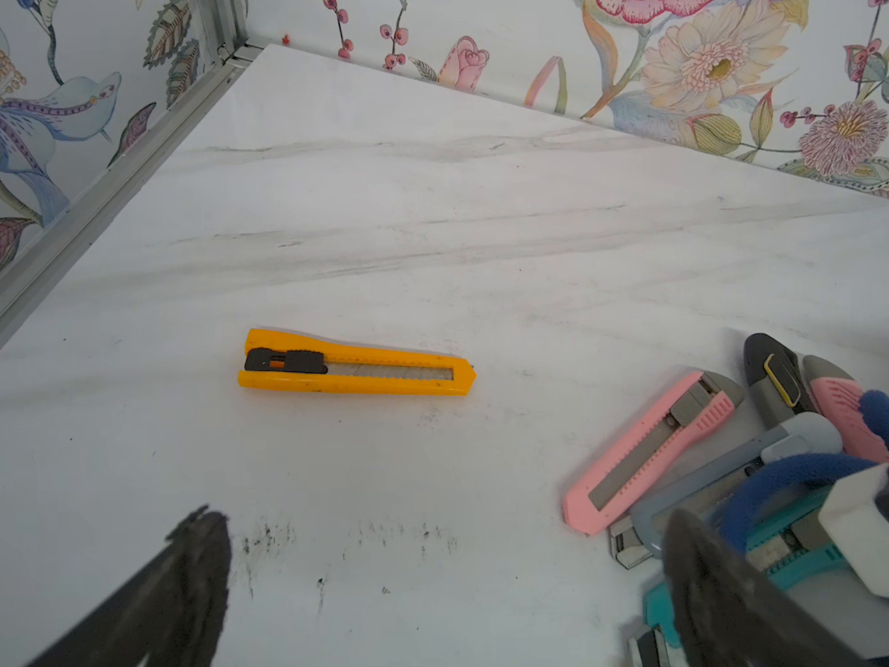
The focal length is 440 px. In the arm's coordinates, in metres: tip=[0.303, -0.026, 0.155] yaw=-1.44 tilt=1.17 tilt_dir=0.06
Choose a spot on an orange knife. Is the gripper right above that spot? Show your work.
Orange knife: pixel (353, 363)
Going straight down, the gripper lands at: (396, 612)
Gap right in the image ≈ -0.036 m
Gap up in the image ≈ 0.117 m
Image right, in the arm's axes = (cos(yaw), sin(yaw)) = (cos(-1.44), sin(-1.44)) = (0.130, -0.991)
Image up, in the arm's axes = (-sin(yaw), cos(yaw)) = (0.991, 0.130)
Move = gap right * image right + gap up * image up = -0.036 * (0.130, -0.991) + 0.117 * (0.991, 0.130) = (0.111, 0.051) m
Goal = tip + move = (0.303, -0.026) + (0.111, 0.051) = (0.414, 0.025) m
Length of the move = sqrt(0.111^2 + 0.051^2) = 0.122 m
Lined up (within 0.02 m)? 0.122 >= 0.02, so no
